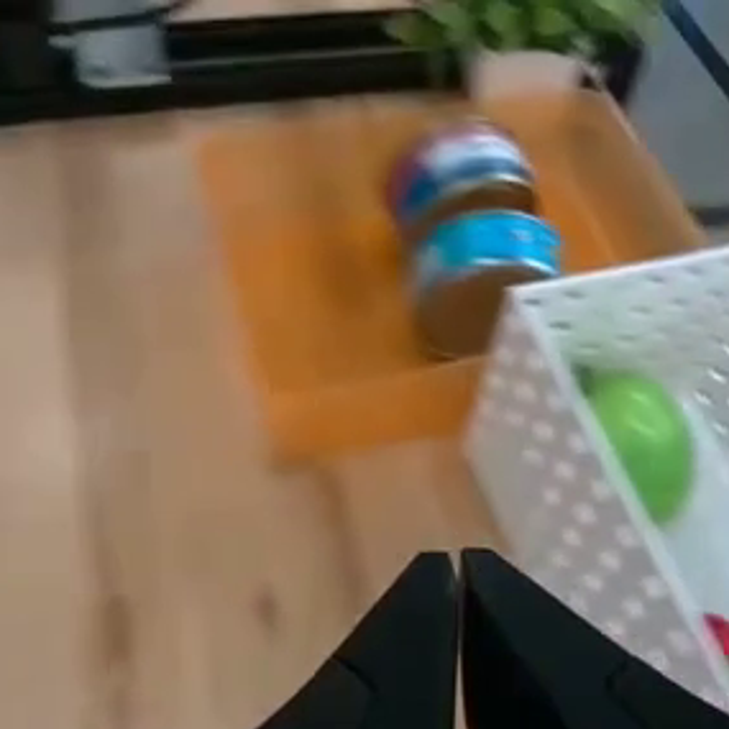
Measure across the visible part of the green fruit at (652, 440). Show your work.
Real size ≈ 6.8 cm
Edges: (617, 372), (687, 506)
Size in the image = √((687 − 617)² + (506 − 372)²) = 151 px
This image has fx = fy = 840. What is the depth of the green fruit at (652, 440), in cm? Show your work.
Distance = focal length × real size ÷ size in the image = 840 × 6.8 ÷ 151 = 37.8 cm
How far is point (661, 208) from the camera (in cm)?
47.4
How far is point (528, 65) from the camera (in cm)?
51.6
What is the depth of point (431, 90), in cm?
58.5
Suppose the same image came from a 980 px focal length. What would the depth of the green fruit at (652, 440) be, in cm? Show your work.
Distance = focal length × real size ÷ size in the image = 980 × 6.8 ÷ 151 = 44.1 cm
